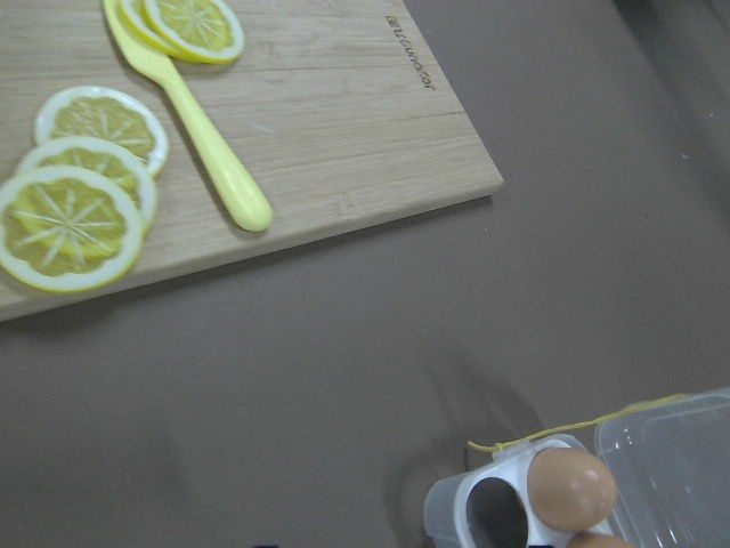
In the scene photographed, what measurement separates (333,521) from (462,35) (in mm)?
415

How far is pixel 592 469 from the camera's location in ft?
0.880

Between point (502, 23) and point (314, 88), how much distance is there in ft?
0.904

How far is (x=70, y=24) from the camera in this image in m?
0.279

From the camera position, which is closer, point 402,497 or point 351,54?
point 402,497

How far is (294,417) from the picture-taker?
0.268 metres

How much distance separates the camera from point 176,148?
0.910 ft

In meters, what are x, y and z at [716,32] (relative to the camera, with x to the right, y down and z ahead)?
(0.544, -0.379, 0.815)

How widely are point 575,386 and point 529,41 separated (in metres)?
0.352

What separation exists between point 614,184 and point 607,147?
0.044 meters

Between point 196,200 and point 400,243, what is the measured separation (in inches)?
5.26

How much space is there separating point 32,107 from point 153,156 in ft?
0.190

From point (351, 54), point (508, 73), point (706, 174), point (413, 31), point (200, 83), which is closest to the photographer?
point (200, 83)

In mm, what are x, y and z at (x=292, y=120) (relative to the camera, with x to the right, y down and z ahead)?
(-44, -95, 323)

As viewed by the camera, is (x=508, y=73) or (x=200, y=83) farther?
(x=508, y=73)

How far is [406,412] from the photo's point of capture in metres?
0.298

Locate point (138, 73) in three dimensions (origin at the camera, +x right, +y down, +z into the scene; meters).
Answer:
(-0.122, -0.110, 0.285)

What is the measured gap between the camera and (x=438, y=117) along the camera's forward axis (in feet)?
1.277

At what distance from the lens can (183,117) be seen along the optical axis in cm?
28.1

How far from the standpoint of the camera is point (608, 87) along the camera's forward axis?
1.867 ft

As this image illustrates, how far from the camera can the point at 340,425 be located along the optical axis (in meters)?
0.277

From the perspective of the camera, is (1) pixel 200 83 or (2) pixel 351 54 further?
(2) pixel 351 54

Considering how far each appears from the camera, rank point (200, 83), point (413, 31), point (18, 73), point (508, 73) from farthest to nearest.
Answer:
point (508, 73)
point (413, 31)
point (200, 83)
point (18, 73)
